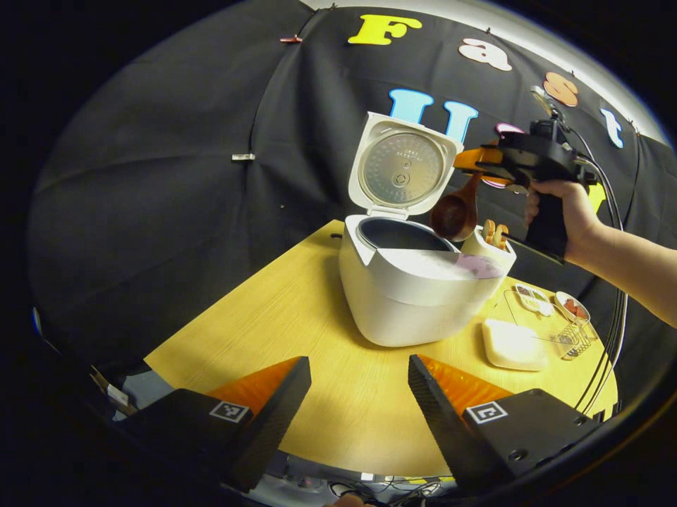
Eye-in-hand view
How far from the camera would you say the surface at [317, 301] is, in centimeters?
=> ~43.9 centimeters
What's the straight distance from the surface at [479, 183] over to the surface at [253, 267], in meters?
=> ~1.004 meters
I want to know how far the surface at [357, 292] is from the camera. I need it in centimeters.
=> ~35.2 centimeters
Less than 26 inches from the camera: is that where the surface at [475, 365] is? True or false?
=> true
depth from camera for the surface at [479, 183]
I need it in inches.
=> ~25.9 inches
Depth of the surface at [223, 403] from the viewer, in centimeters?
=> ~7.0 centimeters
